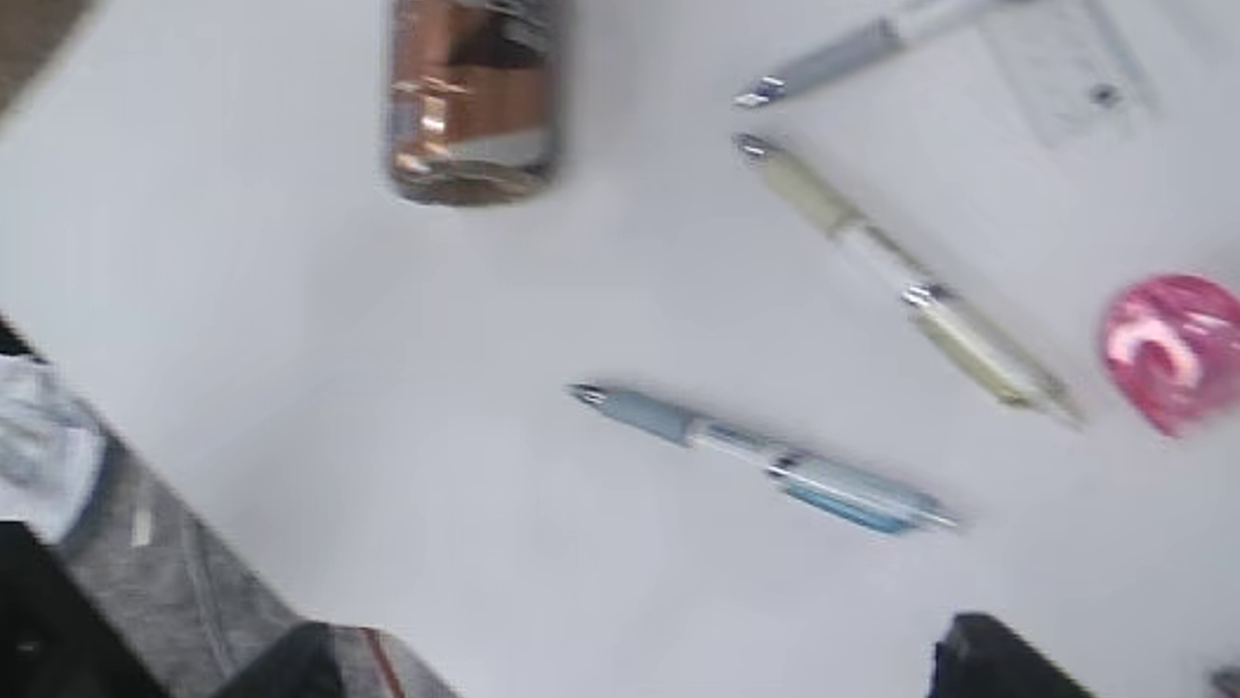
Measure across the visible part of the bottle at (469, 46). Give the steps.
Real size ≈ 6.5 cm
Opposite edges: (391, 45), (563, 48)
Size in the image = √((563 - 391)² + (48 - 45)²) = 172 px
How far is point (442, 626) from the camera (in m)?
0.455
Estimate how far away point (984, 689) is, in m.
0.101
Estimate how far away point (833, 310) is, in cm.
37.4
